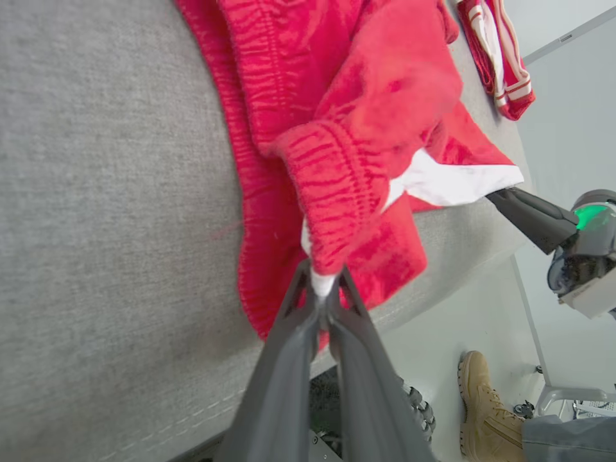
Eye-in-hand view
depth of the point at (378, 31) = 5.2 inches
the point at (100, 33) distance to camera = 4.3 inches
estimated depth of the point at (109, 425) = 3.8 inches
the point at (409, 31) vs the point at (61, 388) closest = the point at (61, 388)
3D dist the point at (109, 425) to the point at (100, 33) = 5.0 inches
closest between the point at (54, 96) and the point at (236, 192) = the point at (54, 96)
